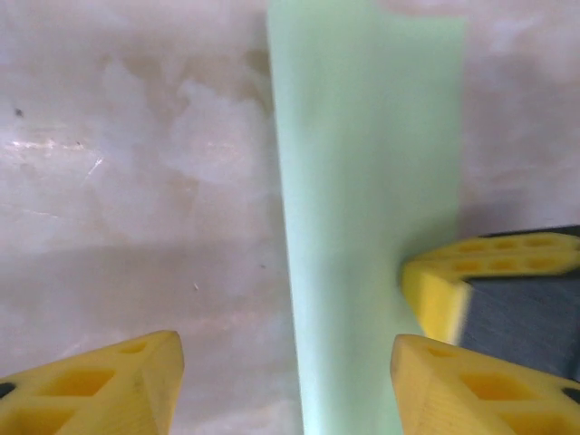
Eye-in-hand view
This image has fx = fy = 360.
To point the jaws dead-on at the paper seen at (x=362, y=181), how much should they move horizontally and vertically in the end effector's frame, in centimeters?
right 3.0 centimeters; up 2.4 centimeters
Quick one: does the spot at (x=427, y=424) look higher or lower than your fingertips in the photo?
lower
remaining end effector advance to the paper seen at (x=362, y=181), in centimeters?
6.5 centimeters
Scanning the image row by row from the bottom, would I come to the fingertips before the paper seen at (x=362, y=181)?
yes
